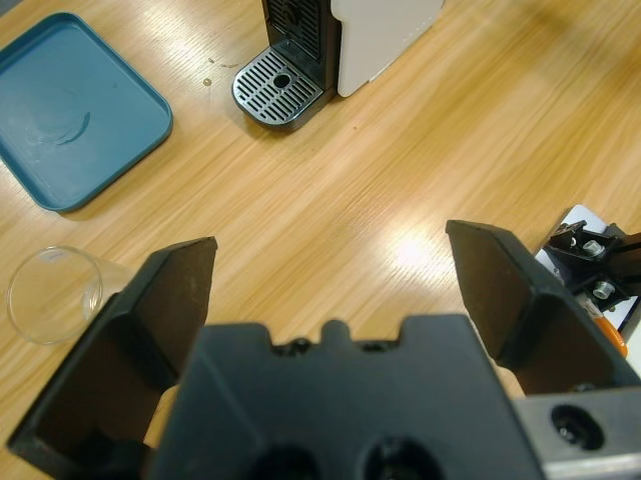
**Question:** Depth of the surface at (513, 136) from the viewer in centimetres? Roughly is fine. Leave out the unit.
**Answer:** 35

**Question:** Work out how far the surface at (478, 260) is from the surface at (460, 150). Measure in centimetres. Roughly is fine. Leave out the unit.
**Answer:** 29

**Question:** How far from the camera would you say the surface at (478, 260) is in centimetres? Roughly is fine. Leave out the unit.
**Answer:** 10

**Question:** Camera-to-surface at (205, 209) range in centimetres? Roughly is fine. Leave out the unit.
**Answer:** 32

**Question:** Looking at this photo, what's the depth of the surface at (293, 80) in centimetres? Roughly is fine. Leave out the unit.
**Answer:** 32

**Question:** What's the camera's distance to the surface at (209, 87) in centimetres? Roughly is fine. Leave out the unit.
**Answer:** 35

